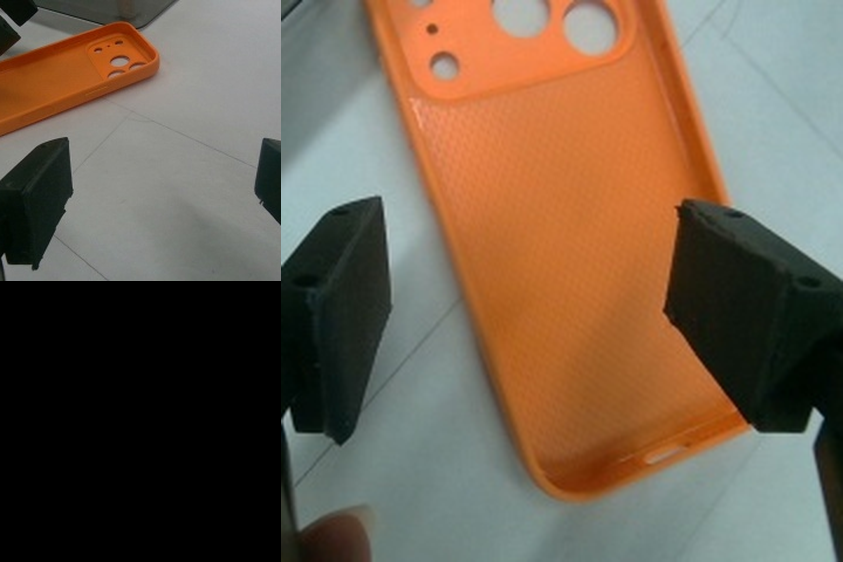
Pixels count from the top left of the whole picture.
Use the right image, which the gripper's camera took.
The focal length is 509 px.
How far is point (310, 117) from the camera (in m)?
0.129
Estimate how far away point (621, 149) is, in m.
0.141
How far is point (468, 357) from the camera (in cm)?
13.3
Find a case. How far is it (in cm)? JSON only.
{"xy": [565, 177], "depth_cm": 13.7}
